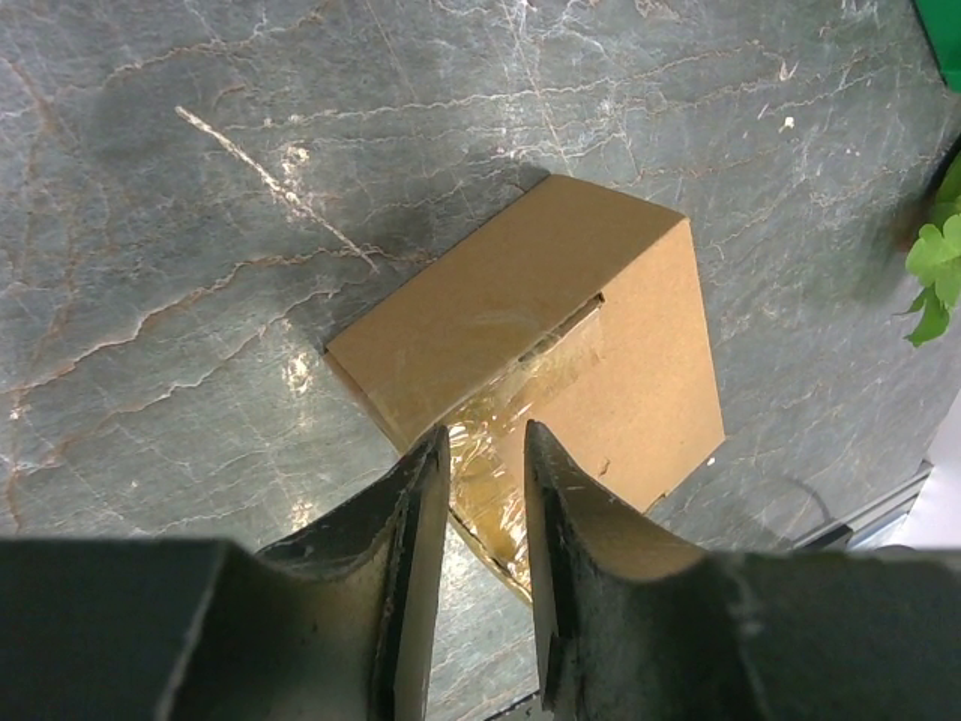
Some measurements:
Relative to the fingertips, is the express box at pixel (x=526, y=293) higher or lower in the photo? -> The express box at pixel (x=526, y=293) is higher in the photo.
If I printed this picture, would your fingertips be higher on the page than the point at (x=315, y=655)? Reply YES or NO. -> YES.
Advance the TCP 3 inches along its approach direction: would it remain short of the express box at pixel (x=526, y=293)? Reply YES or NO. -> NO
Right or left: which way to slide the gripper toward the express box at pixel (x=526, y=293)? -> Right for the express box at pixel (x=526, y=293).
